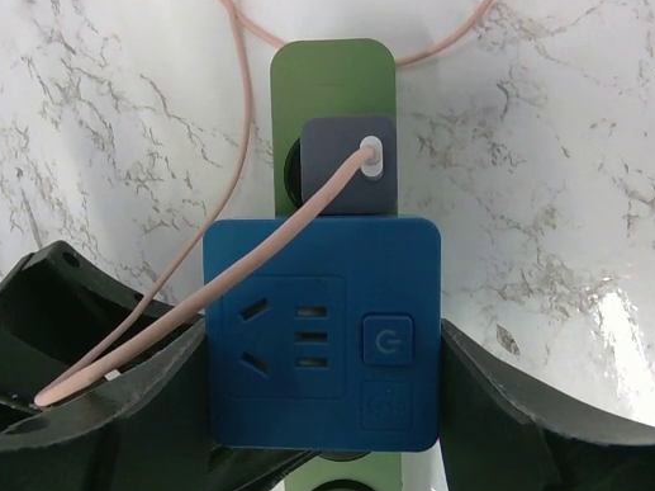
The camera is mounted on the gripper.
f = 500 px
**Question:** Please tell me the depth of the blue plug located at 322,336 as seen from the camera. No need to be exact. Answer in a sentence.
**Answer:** The distance from the camera to the blue plug located at 322,336 comes out to 121 mm.

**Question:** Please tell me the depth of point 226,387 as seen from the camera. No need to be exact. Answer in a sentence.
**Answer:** The distance from the camera to point 226,387 comes out to 124 mm.

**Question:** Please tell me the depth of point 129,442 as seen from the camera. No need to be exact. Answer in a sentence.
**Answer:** The distance from the camera to point 129,442 comes out to 78 mm.

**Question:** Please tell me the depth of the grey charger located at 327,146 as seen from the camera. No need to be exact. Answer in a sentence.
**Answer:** The distance from the camera to the grey charger located at 327,146 comes out to 150 mm.

